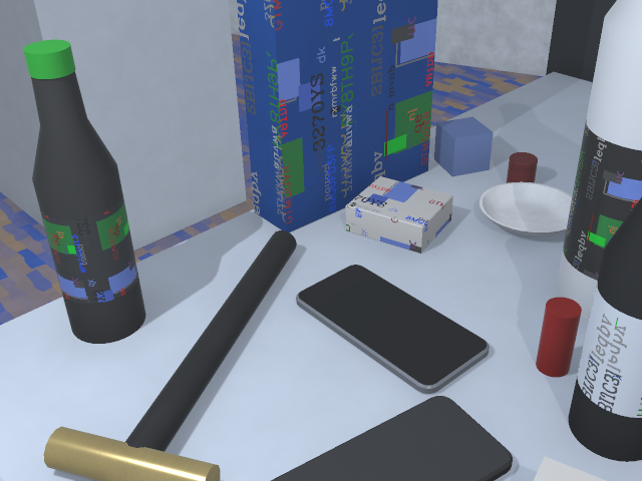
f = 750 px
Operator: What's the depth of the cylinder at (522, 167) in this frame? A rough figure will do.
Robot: Its depth is about 78 cm.
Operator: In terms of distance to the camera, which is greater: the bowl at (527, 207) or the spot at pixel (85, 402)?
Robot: That would be the bowl at (527, 207).
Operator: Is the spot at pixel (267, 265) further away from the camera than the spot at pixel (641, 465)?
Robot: yes
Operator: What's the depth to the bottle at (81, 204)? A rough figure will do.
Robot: It's 53 cm away.
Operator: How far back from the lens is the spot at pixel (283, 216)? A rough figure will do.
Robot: About 72 cm.
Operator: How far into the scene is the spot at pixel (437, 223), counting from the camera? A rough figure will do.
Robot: 71 cm, roughly.
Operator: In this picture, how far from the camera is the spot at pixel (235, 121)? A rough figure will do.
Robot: Roughly 208 cm from the viewpoint.
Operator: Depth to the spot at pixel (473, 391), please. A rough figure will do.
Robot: Around 54 cm.
